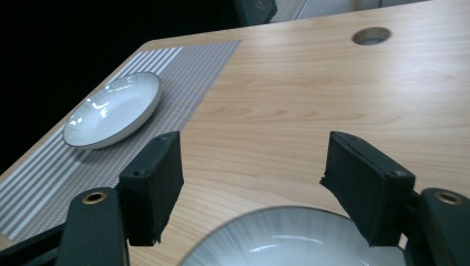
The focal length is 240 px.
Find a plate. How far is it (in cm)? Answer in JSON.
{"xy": [116, 110], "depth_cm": 44.5}
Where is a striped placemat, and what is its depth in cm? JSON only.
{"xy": [64, 170], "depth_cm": 37.1}
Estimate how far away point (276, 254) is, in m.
0.167
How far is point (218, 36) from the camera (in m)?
0.522
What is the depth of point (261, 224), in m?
0.170
